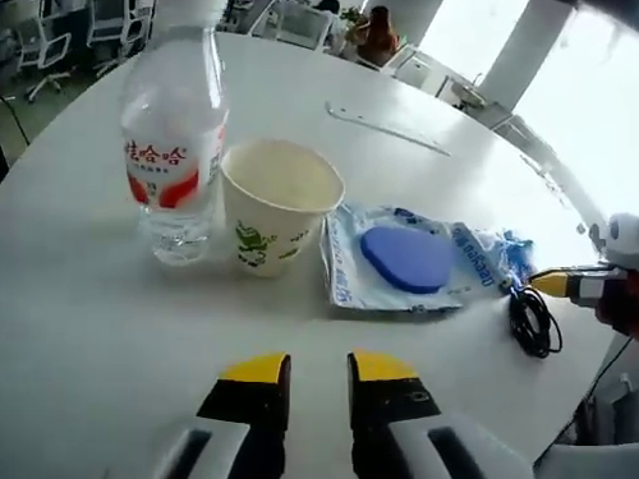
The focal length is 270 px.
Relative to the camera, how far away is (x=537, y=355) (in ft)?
0.756

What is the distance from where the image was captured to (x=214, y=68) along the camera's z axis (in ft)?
0.314

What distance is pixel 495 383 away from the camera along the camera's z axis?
0.641 feet

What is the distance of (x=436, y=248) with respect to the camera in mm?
270

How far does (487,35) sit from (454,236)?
3.892 metres

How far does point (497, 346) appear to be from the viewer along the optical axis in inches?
8.91

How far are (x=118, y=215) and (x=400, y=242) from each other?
0.259 m

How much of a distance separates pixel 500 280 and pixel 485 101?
120.85 inches

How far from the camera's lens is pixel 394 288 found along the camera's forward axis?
223 mm

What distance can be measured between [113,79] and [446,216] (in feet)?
1.981

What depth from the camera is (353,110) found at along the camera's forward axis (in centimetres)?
47.5

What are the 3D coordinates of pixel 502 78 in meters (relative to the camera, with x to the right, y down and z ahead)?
(2.033, -1.776, 2.066)

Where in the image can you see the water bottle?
(175, 124)

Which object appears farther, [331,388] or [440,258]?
[440,258]

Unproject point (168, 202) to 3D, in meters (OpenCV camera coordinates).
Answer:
(-0.079, -0.019, 0.124)

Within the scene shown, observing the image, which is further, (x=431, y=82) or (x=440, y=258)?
(x=431, y=82)

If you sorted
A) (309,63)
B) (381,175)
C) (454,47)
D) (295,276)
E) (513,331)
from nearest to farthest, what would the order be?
(295,276) < (513,331) < (381,175) < (309,63) < (454,47)

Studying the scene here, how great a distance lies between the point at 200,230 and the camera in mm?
156

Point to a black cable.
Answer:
(534, 319)
